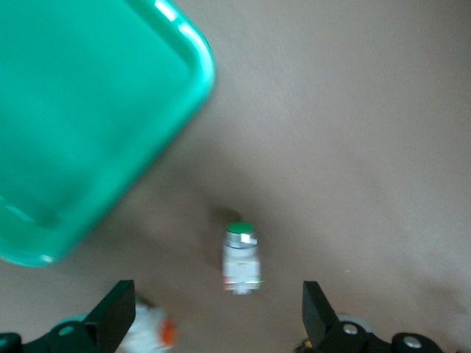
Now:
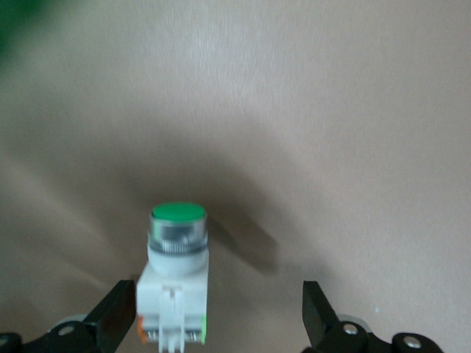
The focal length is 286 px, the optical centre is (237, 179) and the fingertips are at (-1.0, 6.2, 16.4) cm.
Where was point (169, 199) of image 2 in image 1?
[234, 215]
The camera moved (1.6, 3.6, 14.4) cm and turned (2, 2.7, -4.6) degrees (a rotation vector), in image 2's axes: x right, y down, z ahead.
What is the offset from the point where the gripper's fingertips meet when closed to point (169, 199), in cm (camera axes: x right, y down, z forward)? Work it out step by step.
Same point in image 1: (234, 215)
Lens distortion: small
Corrected for the turn = (234, 215) rotated by (-2, -2.7, 4.6) degrees = (217, 224)
Disparity in x = 217 - 169 = 48 px
Pixels from centre = 217 - 237 = -20 px
Depth = (focal length · move right - pixels from centre · move ahead) / disparity = (286 · 1.6 - (-20) · 14.4) / 48 = (457.6 - (-288)) / 48 = 745.6 / 48 = 15.5 cm
Right of the camera = (x - centre x) · depth / focal length = (169 - 237) · 15.5 / 286 = -3.7 cm
Down from the camera = (y - centre y) · depth / focal length = (199 - 179) · 15.5 / 286 = 1.1 cm
Offset = (right, down, depth) - fingertips = (-3.7, 1.1, 15.5) - (-1.0, 6.2, 16.4) = (-2.7, -5.1, -0.9) cm
Between the fingers? no
